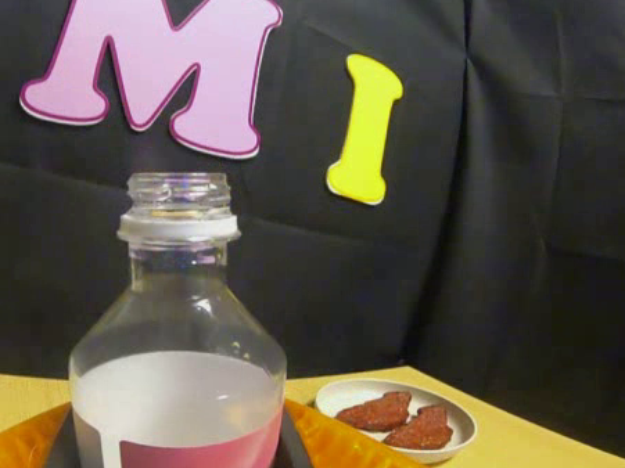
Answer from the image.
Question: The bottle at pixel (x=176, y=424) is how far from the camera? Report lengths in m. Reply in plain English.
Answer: Estimated at 0.095 m.

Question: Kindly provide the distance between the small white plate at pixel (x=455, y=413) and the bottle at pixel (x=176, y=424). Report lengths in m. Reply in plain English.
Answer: Straight line: 0.492 m.

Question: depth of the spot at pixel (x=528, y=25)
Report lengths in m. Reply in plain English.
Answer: About 0.984 m.

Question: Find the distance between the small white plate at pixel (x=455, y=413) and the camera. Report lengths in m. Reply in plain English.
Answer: I'd say 0.495 m.

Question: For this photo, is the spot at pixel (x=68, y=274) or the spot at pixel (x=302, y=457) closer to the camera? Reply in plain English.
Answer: The nearer one is the spot at pixel (x=302, y=457).

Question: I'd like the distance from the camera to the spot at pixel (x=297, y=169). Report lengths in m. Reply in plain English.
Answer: It's about 0.698 m away.

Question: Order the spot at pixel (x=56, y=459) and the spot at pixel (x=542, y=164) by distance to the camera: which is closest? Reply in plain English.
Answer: The spot at pixel (x=56, y=459).

